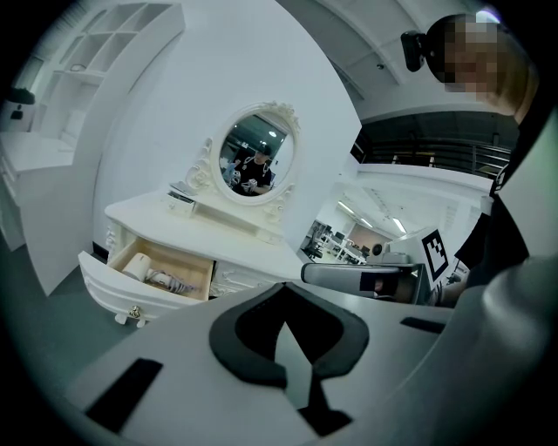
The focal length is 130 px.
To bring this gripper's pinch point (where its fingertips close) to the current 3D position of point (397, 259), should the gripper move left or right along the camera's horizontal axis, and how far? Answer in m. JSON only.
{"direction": "right", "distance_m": 0.137}

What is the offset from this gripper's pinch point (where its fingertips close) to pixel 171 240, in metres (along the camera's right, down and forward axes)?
(-0.382, 0.013, 0.269)

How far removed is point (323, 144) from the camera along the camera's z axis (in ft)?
2.888

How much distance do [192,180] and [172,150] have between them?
22.9 centimetres

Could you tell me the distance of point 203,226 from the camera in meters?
0.596

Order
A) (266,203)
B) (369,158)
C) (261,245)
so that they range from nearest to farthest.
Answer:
(261,245), (266,203), (369,158)

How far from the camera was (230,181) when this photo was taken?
78.1 cm

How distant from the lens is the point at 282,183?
0.879 m

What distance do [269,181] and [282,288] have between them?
84.1 centimetres

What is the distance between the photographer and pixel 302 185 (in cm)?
93.4

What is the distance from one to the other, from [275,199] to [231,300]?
84.6 cm

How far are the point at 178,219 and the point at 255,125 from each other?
2.311 ft

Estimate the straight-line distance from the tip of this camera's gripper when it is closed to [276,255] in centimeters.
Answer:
65.1

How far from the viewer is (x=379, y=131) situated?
299.0 centimetres

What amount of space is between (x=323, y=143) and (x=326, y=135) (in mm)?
69

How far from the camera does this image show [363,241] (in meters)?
5.139

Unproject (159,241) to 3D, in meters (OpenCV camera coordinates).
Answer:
(-0.409, 0.068, 0.353)

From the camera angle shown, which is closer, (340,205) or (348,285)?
(348,285)

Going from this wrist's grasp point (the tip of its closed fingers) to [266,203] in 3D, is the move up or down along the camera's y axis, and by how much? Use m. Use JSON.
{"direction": "up", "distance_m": 0.177}

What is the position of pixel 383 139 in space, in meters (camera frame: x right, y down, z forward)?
(3.016, -2.396, 2.890)

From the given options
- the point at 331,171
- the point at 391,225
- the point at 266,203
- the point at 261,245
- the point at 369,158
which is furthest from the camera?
the point at 391,225

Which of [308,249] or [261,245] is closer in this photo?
[261,245]

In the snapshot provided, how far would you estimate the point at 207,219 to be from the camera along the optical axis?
0.692 m

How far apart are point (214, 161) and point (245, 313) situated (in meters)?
0.828

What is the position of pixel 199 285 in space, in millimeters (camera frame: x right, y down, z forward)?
(-315, 250, 440)

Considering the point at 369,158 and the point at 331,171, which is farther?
the point at 369,158

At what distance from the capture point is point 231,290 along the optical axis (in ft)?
1.820
